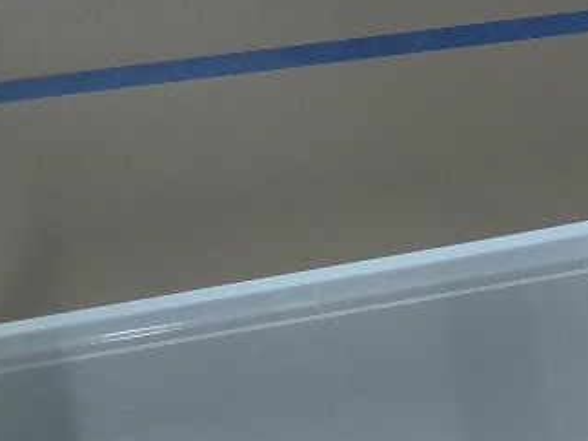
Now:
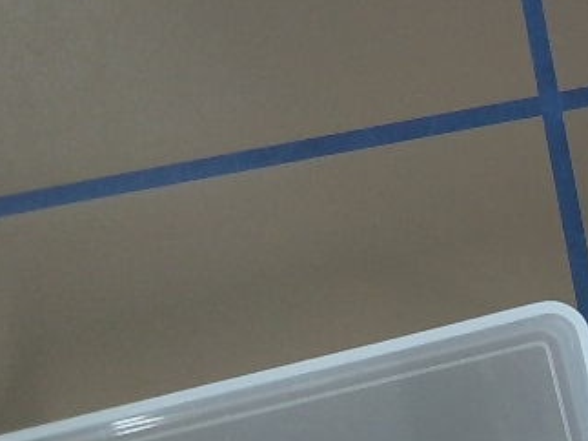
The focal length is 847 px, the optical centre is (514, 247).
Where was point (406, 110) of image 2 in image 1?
[464, 13]
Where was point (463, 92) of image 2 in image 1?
out of view
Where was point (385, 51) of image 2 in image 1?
out of view
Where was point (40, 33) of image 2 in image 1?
out of view
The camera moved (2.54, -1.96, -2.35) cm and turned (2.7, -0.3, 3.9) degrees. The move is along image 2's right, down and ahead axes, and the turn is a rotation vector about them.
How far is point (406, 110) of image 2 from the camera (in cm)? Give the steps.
Same point in image 1: (464, 13)
Lens distortion: small
Without the rotation = (464, 13) rotated by (-2.7, 0.3, -3.9) degrees = (455, 59)
Parallax in y = 59 - 110 = -51 px
Pixels from centre = 59 - 247 = -188 px
Depth = (focal length * move down - pixels from centre * move ahead) / parallax = (847 * (-1.96) - (-188) * (-2.35)) / (-51) = (-1660.12 - 441.8) / (-51) = -2101.92 / (-51) = 41.2 cm
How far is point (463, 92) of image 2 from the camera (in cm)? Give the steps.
Same point in image 1: out of view, so can't triangulate
Estimated depth ~ 41.8 cm
